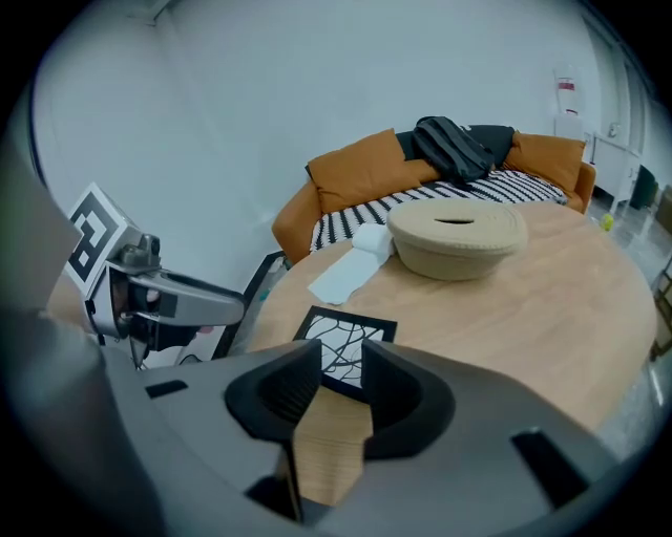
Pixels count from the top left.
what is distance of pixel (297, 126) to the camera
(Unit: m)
0.782 m
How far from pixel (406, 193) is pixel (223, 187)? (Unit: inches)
52.7 in
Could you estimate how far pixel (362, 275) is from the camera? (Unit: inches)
12.3 in
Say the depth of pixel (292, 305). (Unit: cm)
31.6 cm
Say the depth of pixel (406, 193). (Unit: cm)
68.4 cm
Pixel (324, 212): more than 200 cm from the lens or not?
nope
